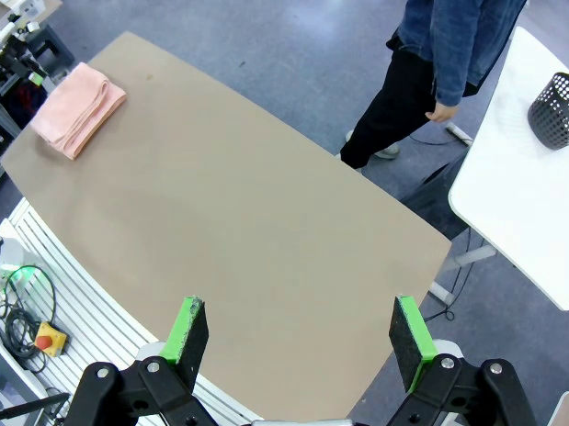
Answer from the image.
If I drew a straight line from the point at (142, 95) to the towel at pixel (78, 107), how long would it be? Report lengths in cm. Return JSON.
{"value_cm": 19.1}
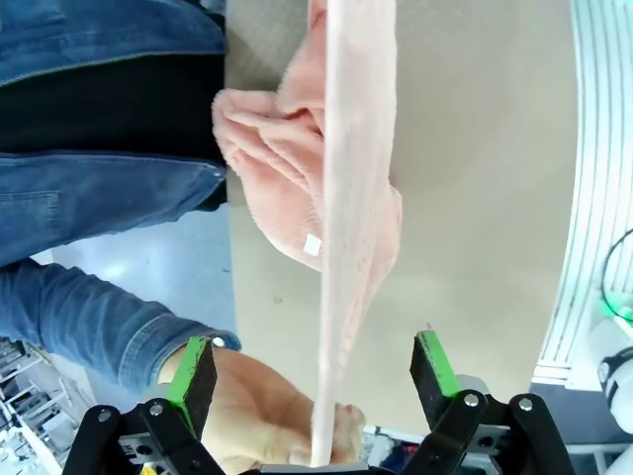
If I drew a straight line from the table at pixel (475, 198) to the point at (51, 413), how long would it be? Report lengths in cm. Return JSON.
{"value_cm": 514.9}
